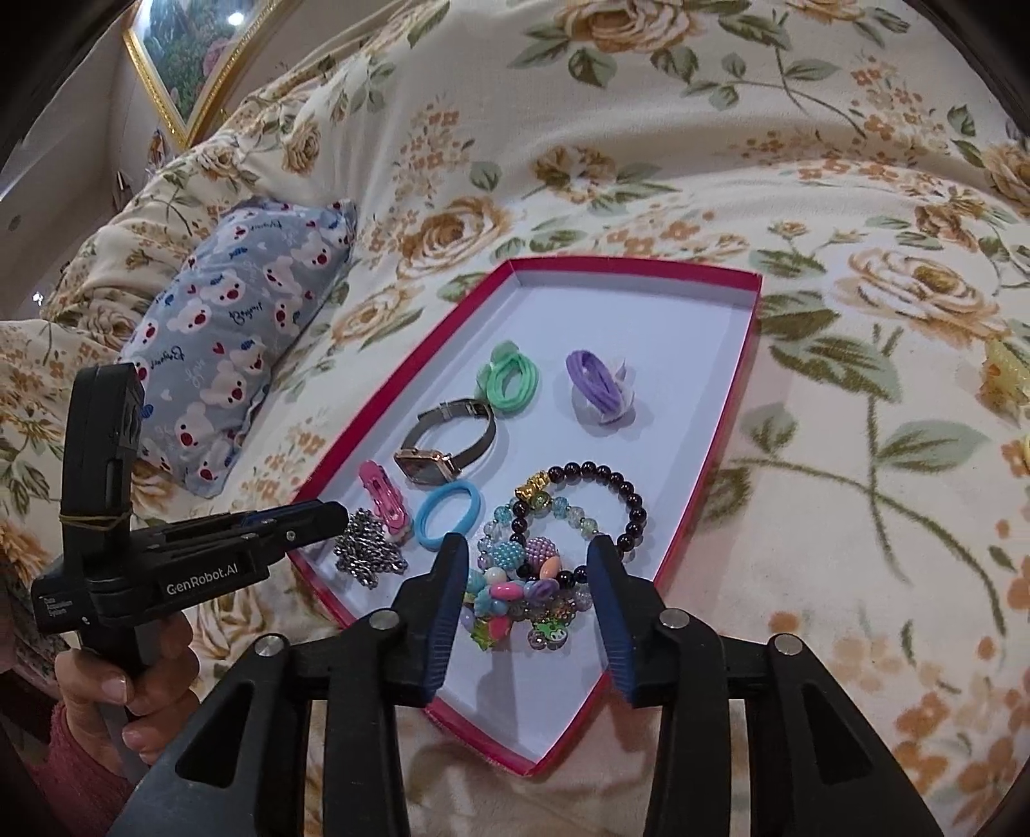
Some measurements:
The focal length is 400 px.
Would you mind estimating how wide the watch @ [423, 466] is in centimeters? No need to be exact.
7 centimeters
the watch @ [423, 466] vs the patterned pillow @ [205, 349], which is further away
the patterned pillow
